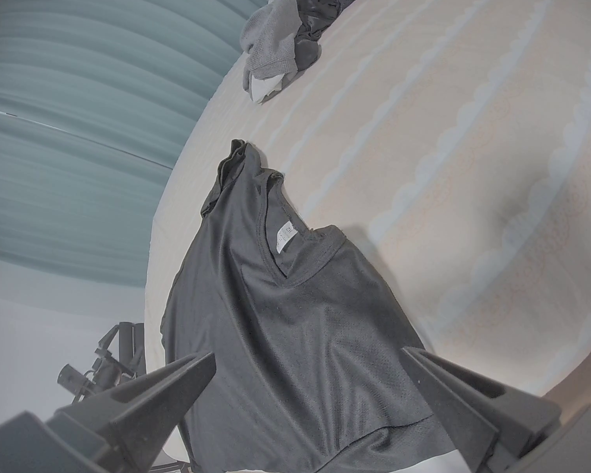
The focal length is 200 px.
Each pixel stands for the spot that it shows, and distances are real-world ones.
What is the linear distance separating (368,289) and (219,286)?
20.7cm

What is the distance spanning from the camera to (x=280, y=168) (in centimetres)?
26.1

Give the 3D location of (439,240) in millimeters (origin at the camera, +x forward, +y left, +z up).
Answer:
(115, -94, -1)

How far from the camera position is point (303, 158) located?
0.234 m

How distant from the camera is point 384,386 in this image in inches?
4.20

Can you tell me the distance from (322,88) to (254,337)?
0.329m

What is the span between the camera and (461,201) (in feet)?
0.357

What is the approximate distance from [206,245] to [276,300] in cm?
21.8

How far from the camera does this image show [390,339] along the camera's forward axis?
0.113 metres

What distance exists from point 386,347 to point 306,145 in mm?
225

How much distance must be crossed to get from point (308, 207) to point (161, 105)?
1.556 m

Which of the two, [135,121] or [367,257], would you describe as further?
[135,121]

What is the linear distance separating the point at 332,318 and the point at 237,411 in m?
0.191

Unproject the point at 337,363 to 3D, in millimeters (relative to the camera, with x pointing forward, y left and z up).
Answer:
(133, -32, -96)

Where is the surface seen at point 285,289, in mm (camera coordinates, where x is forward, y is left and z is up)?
(193, 10, -52)

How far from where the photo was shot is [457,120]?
118mm

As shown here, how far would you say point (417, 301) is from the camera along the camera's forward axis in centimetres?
11.5

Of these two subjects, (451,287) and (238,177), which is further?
(238,177)

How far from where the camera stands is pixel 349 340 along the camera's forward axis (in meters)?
0.133

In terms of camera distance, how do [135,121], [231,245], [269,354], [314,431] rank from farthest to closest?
[135,121] → [231,245] → [269,354] → [314,431]

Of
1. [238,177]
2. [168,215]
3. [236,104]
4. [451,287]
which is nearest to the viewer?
[451,287]

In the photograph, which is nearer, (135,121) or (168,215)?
(168,215)

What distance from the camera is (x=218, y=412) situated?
0.223 meters
